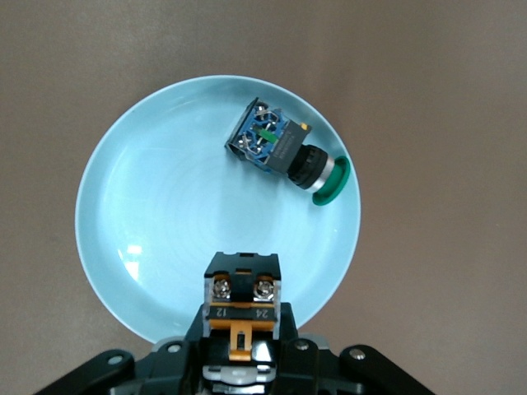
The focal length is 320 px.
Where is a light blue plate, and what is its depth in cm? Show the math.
Pixel: (165, 199)
Edges: (76, 221), (357, 189)
Span in pixels = sqrt((357 - 76)^2 + (221 - 189)^2) = 283 px
True span: about 18.0 cm
Distance from the camera = focal length * true span / span in pixels = 320 * 18.0 / 283 = 20.4 cm
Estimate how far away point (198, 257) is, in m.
0.22
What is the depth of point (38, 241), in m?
0.19
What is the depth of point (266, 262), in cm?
14.1
